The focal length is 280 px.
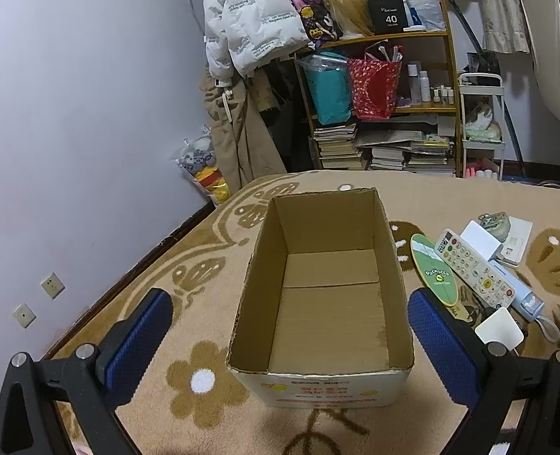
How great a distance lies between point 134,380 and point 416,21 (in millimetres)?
1248

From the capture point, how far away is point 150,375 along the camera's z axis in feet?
1.029

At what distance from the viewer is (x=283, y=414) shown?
0.807 feet

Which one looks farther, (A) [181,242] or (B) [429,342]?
(A) [181,242]

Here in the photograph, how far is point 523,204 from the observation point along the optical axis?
37.3 cm

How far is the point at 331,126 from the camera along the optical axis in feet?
3.845

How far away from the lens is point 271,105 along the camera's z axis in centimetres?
121.5

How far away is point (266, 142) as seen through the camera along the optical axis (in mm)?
1256

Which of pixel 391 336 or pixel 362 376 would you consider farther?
pixel 391 336

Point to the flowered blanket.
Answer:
[384, 447]

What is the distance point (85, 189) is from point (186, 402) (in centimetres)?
105.5

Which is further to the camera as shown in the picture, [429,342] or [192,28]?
[192,28]

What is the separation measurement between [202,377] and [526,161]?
161.9 centimetres

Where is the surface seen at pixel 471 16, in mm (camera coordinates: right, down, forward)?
(864, -941, 751)

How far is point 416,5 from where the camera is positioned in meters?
0.725

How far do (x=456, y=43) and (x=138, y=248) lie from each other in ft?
5.897

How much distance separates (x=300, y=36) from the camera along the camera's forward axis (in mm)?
787

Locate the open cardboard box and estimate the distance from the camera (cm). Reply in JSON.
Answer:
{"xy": [321, 276], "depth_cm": 38.8}

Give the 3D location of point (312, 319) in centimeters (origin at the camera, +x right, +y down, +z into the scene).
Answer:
(4.0, 11.6, 33.5)
